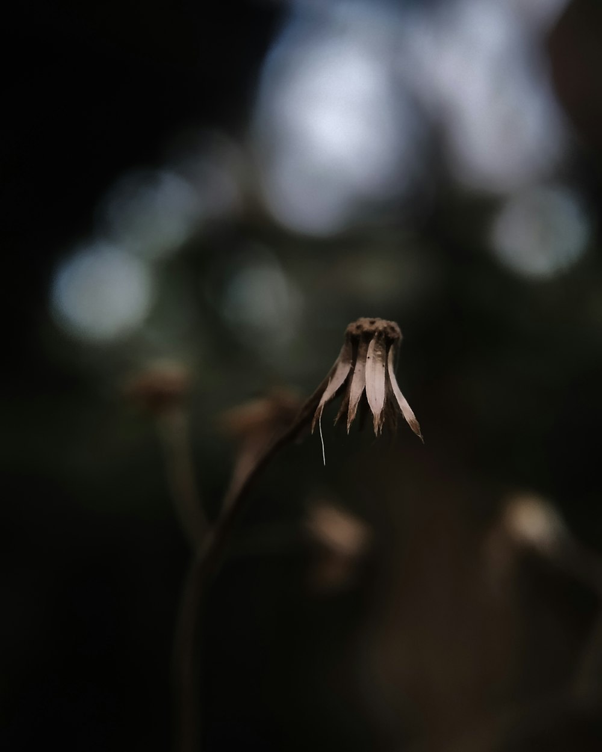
Q1. Can you estimate how wide the blurred flower bud @ <159, 387> actually is, in metres? No need to be exact. Return JSON.
A1. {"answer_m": 0.01}

Q2. How far does the camera sit from the blurred flower bud @ <159, 387>, in metres? No need to be exact. Return JSON.
A2. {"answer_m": 0.17}

Q3. Tell me the distance from the viewpoint to the dried flower @ <369, 375>. In metres, please. No need to be exact. Return JSON.
A3. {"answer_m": 0.11}

Q4. Estimate how far the blurred flower bud @ <159, 387> lies from the dried flower @ <369, 375> in the physical scene. In metres, please. No need to be exact. Return JSON.
A4. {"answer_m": 0.07}

